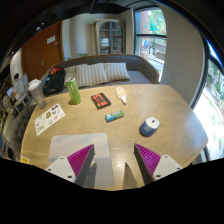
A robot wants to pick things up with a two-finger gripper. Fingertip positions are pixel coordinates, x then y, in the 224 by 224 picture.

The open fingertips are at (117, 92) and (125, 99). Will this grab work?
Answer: No

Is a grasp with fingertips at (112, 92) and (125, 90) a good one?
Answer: Yes

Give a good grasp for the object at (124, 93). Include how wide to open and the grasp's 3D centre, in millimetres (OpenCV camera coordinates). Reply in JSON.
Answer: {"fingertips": [[114, 96], [128, 94]], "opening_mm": 86, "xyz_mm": [55, -96, 512]}

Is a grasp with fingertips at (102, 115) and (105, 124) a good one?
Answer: No

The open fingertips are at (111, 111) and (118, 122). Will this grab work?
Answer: Yes

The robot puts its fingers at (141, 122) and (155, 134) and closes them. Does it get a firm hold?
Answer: Yes

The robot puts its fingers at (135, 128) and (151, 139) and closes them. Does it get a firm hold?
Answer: No

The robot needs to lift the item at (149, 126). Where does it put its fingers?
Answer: [[139, 125], [157, 131]]

